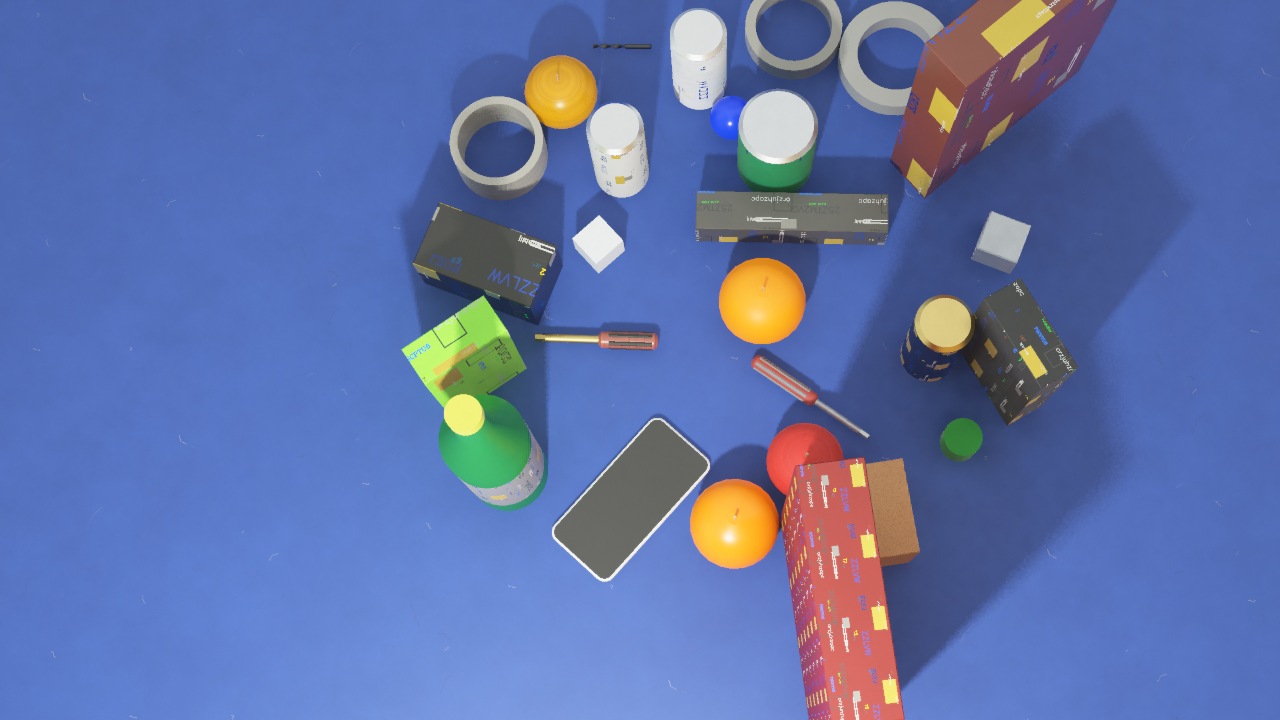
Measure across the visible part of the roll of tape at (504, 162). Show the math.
Actual span ≈ 10.1 cm
Edges: (480, 100), (518, 196)
Span in the image = sqrt((518 - 480)^2 + (196 - 100)^2) = 103 px
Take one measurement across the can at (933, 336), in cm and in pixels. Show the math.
Actual span ≈ 5.0 cm
Edges: (911, 325), (962, 351)
Span in the image = sqrt((962 - 911)^2 + (351 - 325)^2) = 57 px
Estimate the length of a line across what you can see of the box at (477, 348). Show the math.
Actual span ≈ 8.6 cm
Edges: (425, 384), (506, 330)
Span in the image = sqrt((506 - 425)^2 + (384 - 330)^2) = 97 px
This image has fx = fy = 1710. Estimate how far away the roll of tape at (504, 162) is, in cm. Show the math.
Depth = focal length * actual span / span in the image = 1710 * 10.1 / 103 = 167.7 cm
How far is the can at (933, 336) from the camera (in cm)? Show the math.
Depth = focal length * actual span / span in the image = 1710 * 5.0 / 57 = 150.0 cm
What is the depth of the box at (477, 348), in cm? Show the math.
Depth = focal length * actual span / span in the image = 1710 * 8.6 / 97 = 151.6 cm
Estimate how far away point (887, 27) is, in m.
1.719
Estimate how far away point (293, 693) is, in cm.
160.3
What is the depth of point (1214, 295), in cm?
164.6
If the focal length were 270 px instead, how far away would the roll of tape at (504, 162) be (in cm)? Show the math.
Depth = focal length * actual span / span in the image = 270 * 10.1 / 103 = 26.5 cm
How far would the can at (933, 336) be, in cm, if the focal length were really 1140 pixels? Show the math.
Depth = focal length * actual span / span in the image = 1140 * 5.0 / 57 = 100.0 cm
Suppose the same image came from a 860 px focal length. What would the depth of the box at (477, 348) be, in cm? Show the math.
Depth = focal length * actual span / span in the image = 860 * 8.6 / 97 = 76.2 cm
